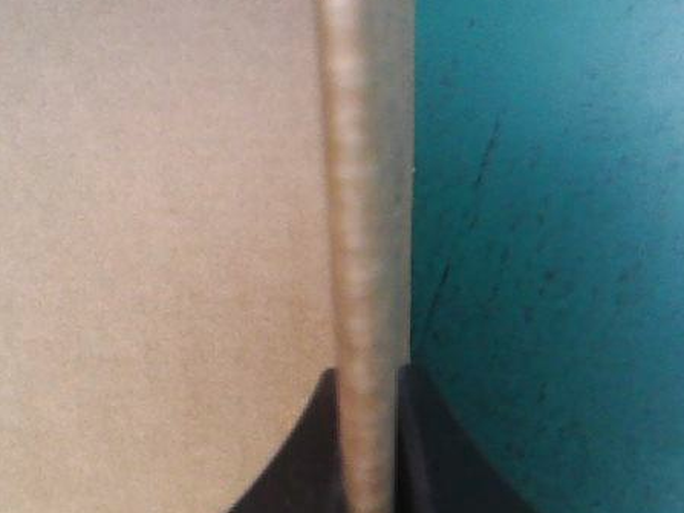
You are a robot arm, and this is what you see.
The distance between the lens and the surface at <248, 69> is 16.8 cm.
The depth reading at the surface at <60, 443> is 20.7 cm.
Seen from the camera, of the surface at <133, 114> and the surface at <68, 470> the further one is the surface at <68, 470>.
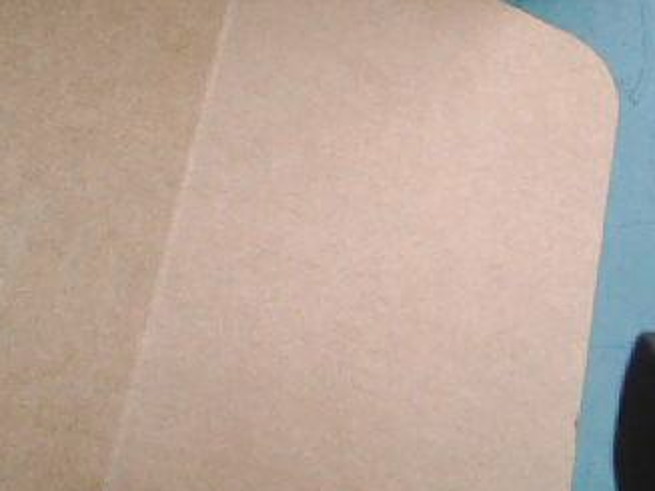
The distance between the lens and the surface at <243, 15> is 24.4 cm.
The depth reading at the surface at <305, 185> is 23.5 cm.
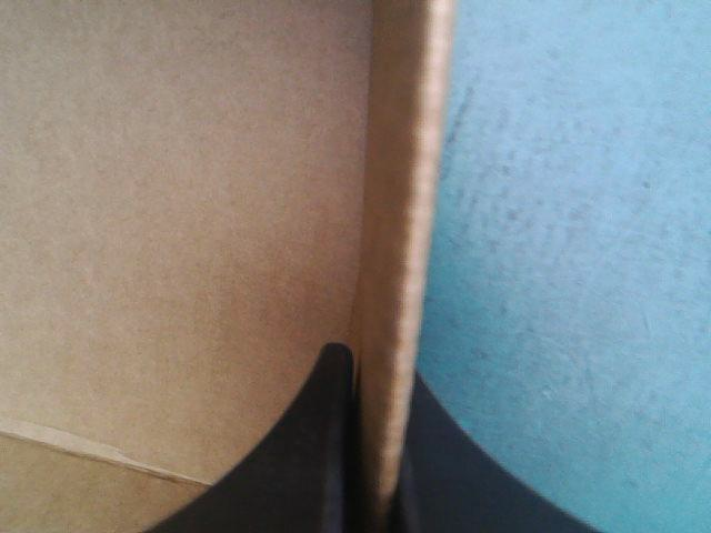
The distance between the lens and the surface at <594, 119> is 22.2 cm.
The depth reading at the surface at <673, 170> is 21.8 cm.
